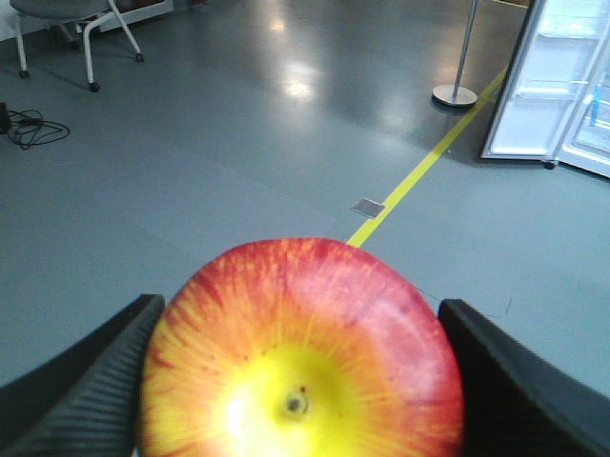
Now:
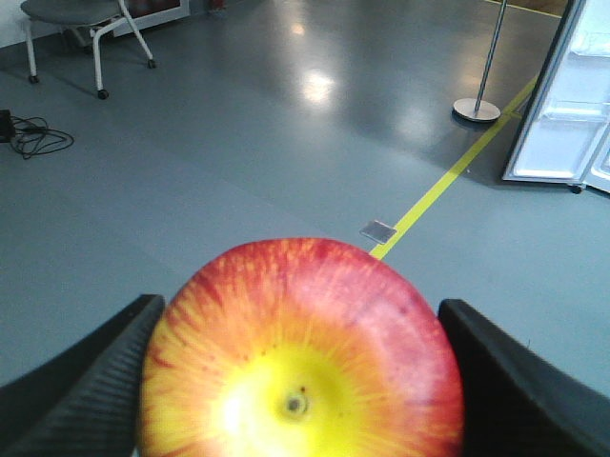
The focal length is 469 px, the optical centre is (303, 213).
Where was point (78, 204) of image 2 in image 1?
[79, 190]
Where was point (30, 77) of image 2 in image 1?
[21, 72]
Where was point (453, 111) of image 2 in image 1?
[432, 97]
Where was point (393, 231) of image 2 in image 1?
[382, 207]
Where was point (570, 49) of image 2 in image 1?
[538, 33]
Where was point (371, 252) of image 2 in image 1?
[362, 226]
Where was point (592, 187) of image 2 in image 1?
[564, 162]
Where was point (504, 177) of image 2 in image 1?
[483, 155]
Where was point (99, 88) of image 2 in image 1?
[90, 81]
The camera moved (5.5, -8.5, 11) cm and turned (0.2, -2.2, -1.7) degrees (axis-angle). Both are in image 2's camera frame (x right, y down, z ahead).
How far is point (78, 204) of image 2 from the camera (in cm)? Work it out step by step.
Same point in image 1: (79, 190)
Lens distortion: small
Without the rotation = (79, 190) rotated by (-0.2, 2.2, 1.7) degrees = (102, 186)
Parallax in x = 102 - 78 = 24 px
Pixels from centre = 102 - 303 = -201 px
Depth = (focal length * move right - pixels from centre * move ahead) / parallax = (469 * 5.5 - (-201) * 11) / 24 = (2579.5 - (-2211)) / 24 = 4790.5 / 24 = 199.6 cm
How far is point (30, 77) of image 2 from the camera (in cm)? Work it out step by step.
Same point in image 1: (21, 72)
Lens distortion: small
Without the rotation = (21, 72) rotated by (-0.2, 2.2, 1.7) degrees = (49, 69)
Parallax in x = 49 - 30 = 19 px
Pixels from centre = 49 - 303 = -254 px
Depth = (focal length * move right - pixels from centre * move ahead) / parallax = (469 * 5.5 - (-254) * 11) / 19 = (2579.5 - (-2794)) / 19 = 5373.5 / 19 = 282.8 cm
